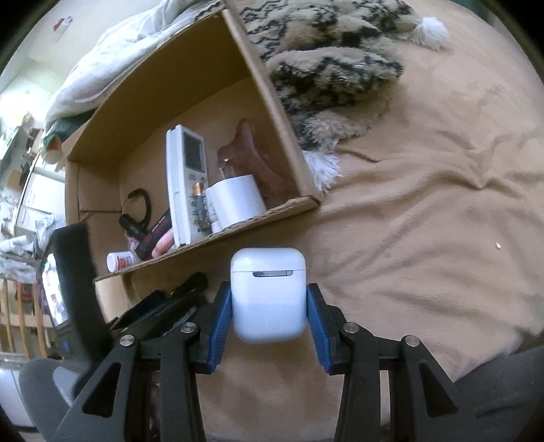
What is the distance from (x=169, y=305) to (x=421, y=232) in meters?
0.197

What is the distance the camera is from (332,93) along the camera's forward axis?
0.157 meters

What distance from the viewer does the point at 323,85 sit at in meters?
0.144

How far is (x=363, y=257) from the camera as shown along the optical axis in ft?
0.496

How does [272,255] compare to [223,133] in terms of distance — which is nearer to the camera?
[272,255]

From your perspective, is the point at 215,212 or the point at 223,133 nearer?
the point at 215,212

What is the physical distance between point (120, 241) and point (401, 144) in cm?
37.1

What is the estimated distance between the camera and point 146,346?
65 millimetres

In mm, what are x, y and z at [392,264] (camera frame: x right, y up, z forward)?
(94, -22, 141)

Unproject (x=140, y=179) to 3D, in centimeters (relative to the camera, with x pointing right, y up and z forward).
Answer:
(-18.5, 8.0, 25.0)

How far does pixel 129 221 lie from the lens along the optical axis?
239 millimetres

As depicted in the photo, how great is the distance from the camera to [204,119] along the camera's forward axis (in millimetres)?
212

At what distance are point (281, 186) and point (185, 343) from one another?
153 millimetres

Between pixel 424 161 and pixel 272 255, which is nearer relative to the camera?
pixel 272 255

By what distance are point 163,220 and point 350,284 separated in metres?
0.202

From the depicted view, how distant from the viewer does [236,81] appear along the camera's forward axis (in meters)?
0.195

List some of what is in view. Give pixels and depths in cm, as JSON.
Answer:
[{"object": "patterned fleece blanket", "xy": [333, 68], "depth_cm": 13.0}, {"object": "white charger block", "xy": [238, 201], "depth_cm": 16.5}, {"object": "white earbud case", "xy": [268, 292], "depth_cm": 10.4}, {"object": "white remote", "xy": [185, 177], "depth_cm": 17.4}, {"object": "cardboard box", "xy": [163, 78], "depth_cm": 15.0}, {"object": "bed", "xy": [425, 211], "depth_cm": 13.4}]

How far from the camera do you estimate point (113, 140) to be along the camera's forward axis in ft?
0.669
